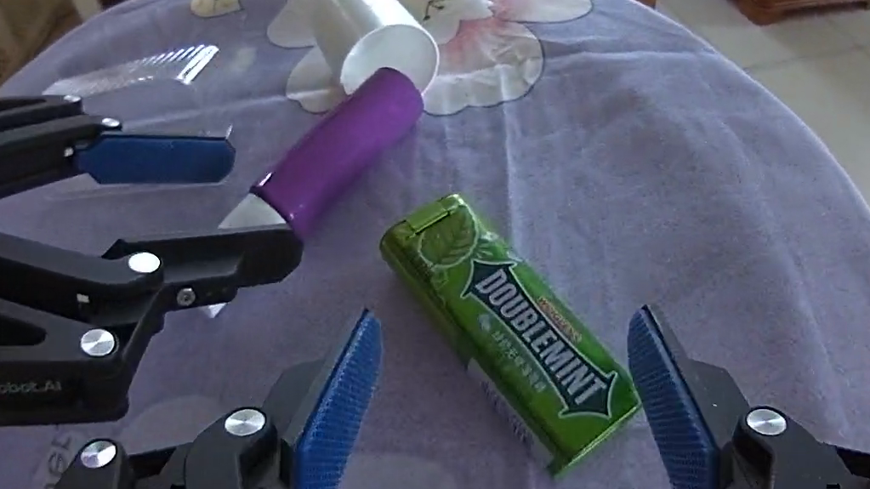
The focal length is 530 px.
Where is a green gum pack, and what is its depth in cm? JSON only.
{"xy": [531, 355], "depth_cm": 12.0}
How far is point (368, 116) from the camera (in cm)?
17.0
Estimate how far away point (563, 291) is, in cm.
15.0
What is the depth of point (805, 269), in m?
0.147
